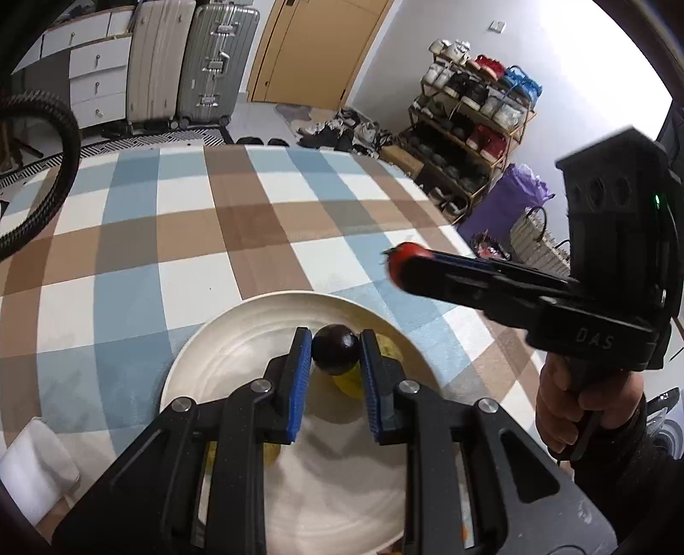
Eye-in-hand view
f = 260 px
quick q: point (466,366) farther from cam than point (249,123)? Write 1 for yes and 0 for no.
0
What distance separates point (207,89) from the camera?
1205 millimetres.
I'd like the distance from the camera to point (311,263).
293 millimetres.
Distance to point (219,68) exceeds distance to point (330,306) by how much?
896 millimetres.
